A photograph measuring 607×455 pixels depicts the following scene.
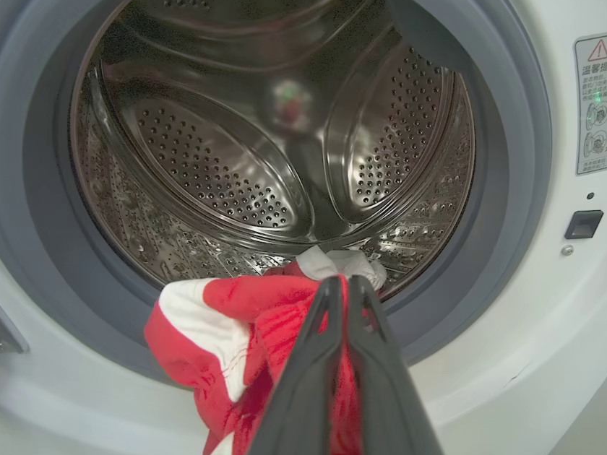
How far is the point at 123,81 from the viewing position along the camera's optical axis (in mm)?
474

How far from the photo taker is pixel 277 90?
506mm

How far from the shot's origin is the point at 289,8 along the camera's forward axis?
426 millimetres

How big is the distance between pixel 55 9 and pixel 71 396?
265mm

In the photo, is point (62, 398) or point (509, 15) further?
point (62, 398)

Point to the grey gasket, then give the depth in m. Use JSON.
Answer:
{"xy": [508, 190], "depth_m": 0.200}

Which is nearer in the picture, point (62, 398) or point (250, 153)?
point (62, 398)

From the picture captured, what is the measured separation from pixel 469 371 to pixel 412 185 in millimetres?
320

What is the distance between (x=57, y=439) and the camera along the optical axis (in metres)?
0.288

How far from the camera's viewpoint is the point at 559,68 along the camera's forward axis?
160 mm

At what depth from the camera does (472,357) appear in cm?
29.1

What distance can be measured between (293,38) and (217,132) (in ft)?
0.572

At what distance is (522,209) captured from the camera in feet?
0.673

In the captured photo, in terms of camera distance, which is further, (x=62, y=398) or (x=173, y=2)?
(x=173, y=2)

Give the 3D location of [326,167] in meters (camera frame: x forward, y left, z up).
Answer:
(0.566, -0.038, 0.097)

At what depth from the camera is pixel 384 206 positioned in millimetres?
577

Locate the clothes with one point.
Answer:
[227, 320]

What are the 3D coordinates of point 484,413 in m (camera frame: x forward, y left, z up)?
(0.310, -0.170, -0.177)

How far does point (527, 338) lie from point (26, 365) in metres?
0.380
